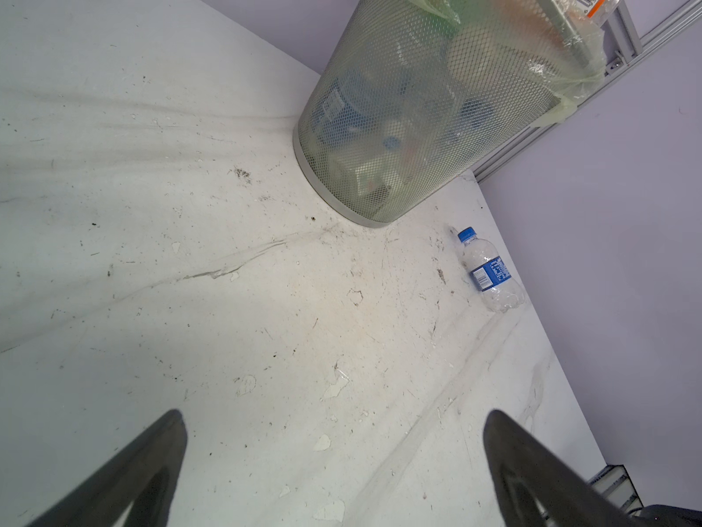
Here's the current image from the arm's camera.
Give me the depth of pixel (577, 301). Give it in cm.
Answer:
71.6 centimetres
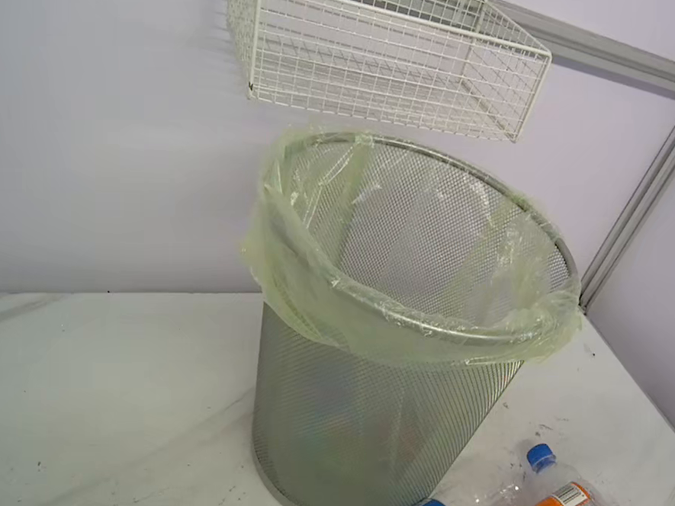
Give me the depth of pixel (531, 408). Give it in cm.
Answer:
67.2 centimetres
